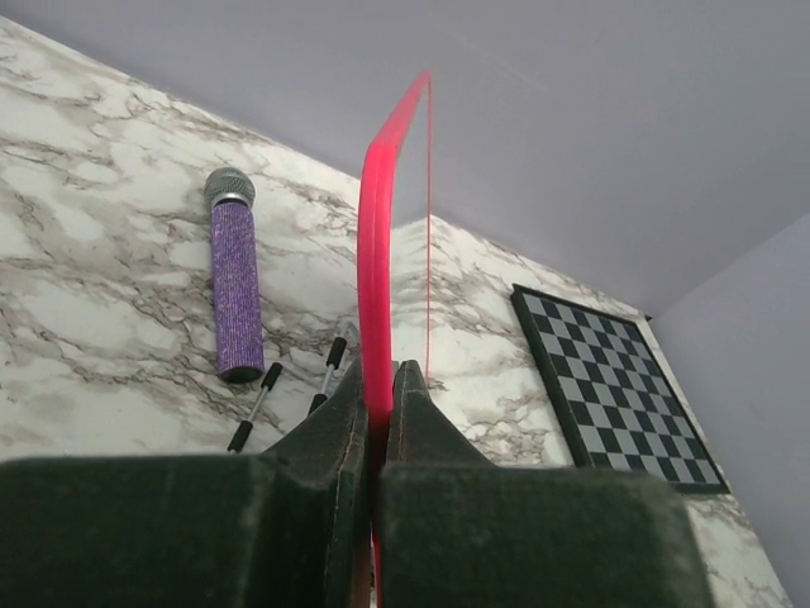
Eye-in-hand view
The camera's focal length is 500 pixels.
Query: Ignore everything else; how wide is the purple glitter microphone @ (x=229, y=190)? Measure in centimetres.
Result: 3.9 centimetres.
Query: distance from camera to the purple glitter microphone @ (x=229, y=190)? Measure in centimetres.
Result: 49.2 centimetres.
